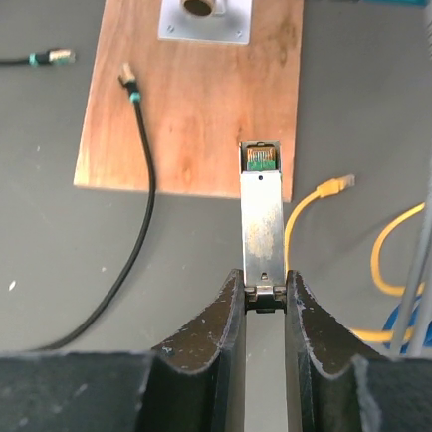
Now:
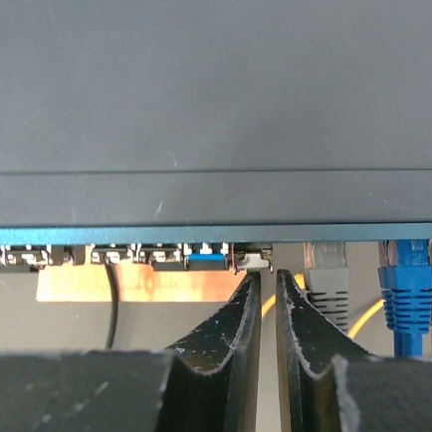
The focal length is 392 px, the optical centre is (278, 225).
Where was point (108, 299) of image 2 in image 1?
[145, 189]
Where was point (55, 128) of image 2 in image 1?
out of view
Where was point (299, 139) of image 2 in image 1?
out of view
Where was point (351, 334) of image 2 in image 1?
[382, 239]
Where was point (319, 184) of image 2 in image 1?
out of view
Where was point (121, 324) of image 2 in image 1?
[156, 214]
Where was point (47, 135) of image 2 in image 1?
out of view
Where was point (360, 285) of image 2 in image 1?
[392, 195]
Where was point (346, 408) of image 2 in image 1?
on the gripper
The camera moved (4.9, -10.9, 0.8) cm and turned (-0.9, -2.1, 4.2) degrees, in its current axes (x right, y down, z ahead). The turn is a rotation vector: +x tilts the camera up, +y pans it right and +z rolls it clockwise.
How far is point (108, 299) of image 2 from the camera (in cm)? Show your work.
Match in image 1: (145, 189)
Lens distortion: small
With the camera's turn undone = (145, 189) rotated by (0.9, 2.1, -4.2) degrees = (158, 192)
Parallax in y = 192 − 299 = -107 px
Pixels from centre = 192 − 225 = -33 px
Depth = (focal length × move down − pixels from centre × move ahead) / parallax = (392 × (-10.9) − (-33) × 0.8) / (-107) = (-4272.8 − (-26.4)) / (-107) = -4246.4 / (-107) = 39.7 cm
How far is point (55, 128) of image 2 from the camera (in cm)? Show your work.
Match in image 1: out of view, so can't triangulate
Depth ≈ 11.4 cm
